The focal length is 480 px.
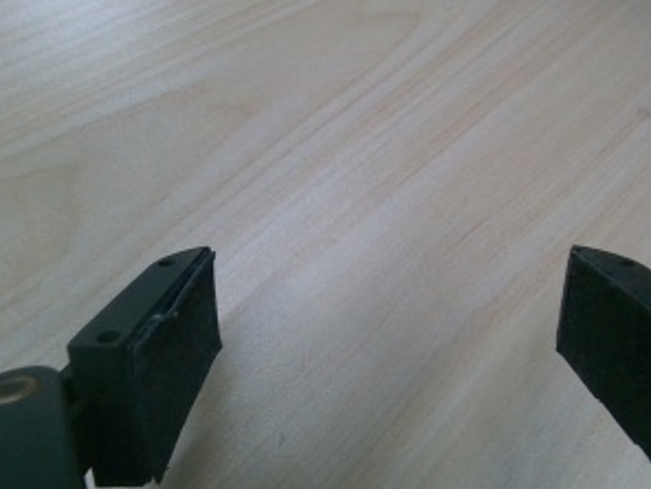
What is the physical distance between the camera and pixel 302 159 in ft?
0.482

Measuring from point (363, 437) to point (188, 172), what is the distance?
8.7 cm

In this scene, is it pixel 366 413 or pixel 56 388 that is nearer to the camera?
pixel 56 388

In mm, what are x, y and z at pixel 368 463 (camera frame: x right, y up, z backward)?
(10, -52, -114)

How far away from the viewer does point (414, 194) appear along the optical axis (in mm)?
147

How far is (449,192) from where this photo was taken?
14.9cm

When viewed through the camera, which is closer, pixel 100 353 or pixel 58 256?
pixel 100 353

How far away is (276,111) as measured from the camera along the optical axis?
153mm

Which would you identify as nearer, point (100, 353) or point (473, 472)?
point (100, 353)

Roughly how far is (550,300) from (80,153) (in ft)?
0.468

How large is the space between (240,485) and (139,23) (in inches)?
5.75

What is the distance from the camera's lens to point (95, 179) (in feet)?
0.443

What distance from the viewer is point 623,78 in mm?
183

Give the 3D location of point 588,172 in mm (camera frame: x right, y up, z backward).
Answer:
(90, 24, -160)

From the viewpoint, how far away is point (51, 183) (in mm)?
133

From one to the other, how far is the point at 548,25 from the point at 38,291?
204 mm

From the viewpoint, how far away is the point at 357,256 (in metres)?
0.136

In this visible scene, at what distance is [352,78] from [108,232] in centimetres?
9.3

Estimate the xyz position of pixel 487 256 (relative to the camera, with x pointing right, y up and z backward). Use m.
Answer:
(0.049, -0.004, -0.141)

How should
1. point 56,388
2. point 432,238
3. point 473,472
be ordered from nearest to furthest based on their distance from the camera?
point 56,388, point 473,472, point 432,238

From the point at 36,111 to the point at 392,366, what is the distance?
0.412 ft

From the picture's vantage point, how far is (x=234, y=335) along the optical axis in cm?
12.2

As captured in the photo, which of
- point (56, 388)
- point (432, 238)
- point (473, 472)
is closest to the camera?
point (56, 388)
